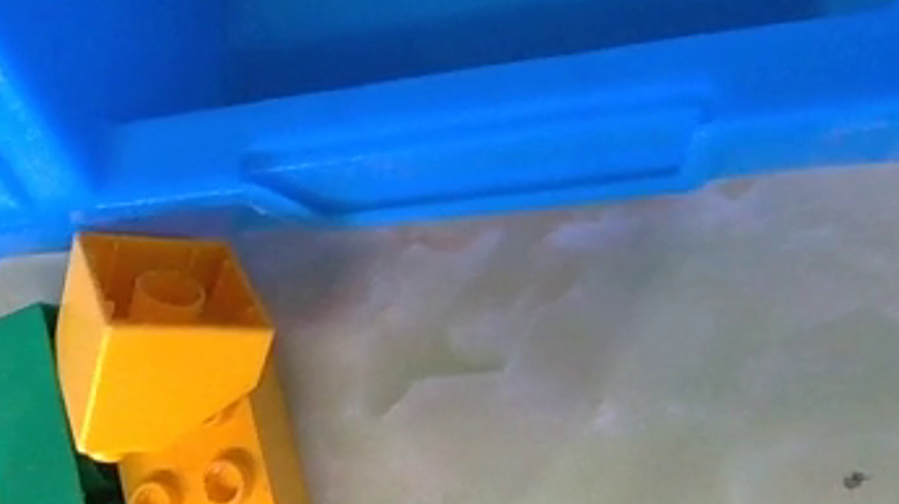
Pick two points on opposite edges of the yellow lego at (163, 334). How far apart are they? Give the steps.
True size ≈ 4.0 cm
Endpoints: (157, 448), (169, 241)
Size in the image = √((169 − 157)² + (448 − 241)²) = 207 px
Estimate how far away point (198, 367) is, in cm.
18.2
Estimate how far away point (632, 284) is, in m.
0.200
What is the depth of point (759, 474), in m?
0.187
